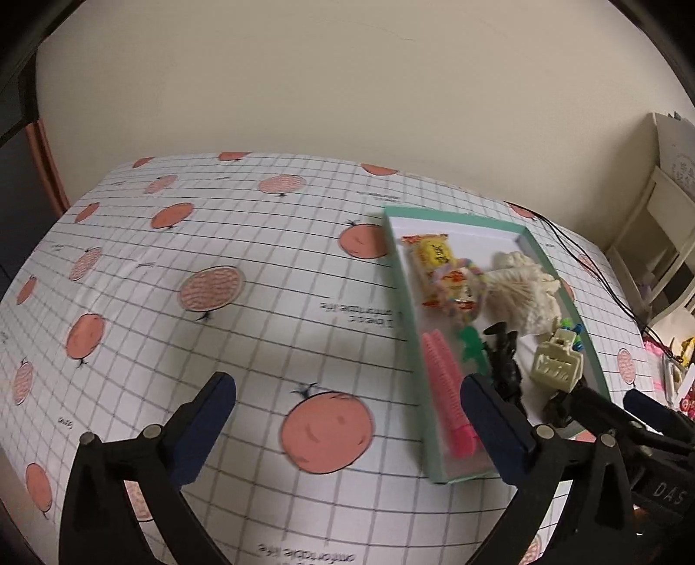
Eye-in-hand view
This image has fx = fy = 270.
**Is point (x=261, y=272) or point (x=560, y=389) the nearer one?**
point (x=560, y=389)

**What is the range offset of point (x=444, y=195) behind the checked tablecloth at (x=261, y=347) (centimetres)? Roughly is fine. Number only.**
19

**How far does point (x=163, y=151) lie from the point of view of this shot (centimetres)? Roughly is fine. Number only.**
50

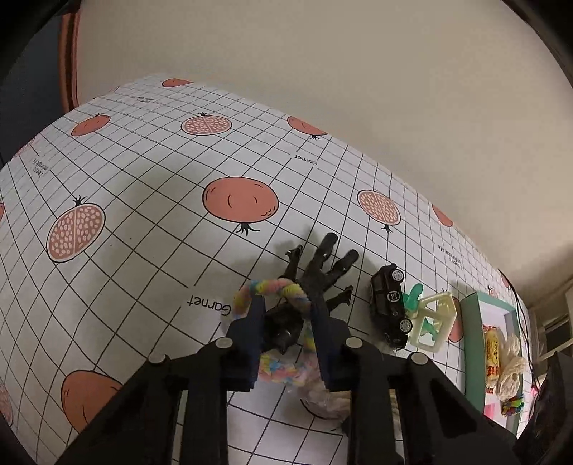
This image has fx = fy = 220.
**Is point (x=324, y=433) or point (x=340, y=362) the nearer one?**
point (x=340, y=362)

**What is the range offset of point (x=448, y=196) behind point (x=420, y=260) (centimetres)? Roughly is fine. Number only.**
10

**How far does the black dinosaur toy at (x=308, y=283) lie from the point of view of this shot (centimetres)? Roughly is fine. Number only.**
15

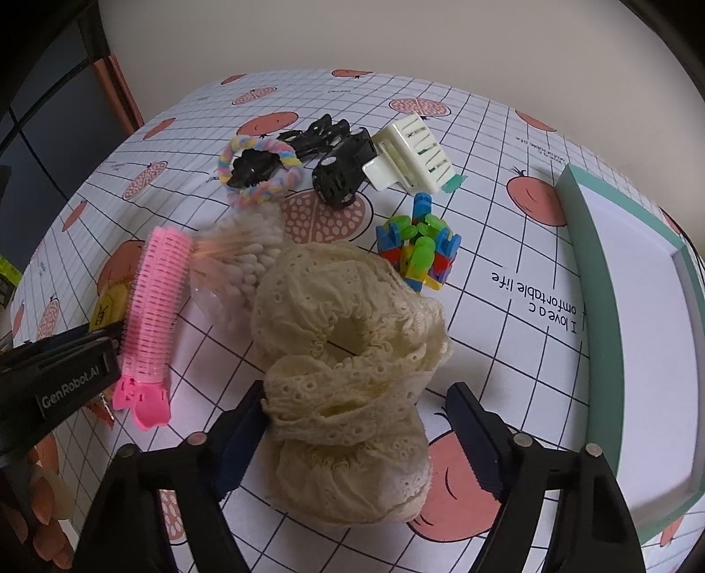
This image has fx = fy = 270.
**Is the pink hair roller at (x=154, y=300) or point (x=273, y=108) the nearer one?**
pink hair roller at (x=154, y=300)

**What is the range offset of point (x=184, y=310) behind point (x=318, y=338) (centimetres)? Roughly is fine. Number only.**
5

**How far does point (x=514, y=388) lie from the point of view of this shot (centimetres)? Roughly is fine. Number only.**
12

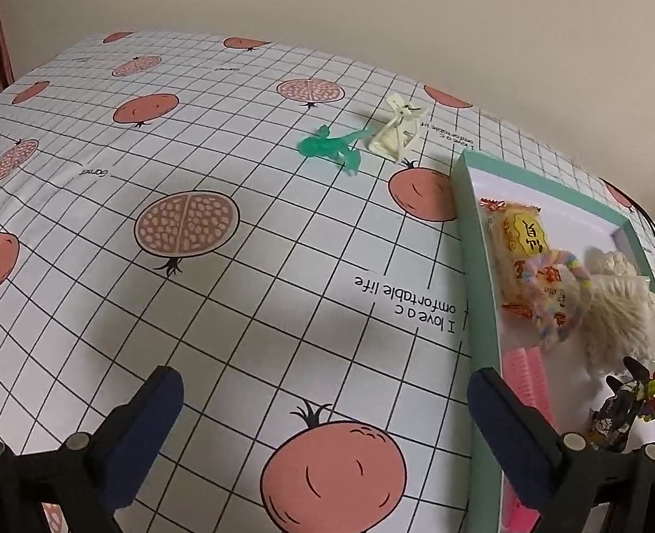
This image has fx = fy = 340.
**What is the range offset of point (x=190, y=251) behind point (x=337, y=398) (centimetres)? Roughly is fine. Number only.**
4

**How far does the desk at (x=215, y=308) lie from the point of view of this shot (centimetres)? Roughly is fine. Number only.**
18

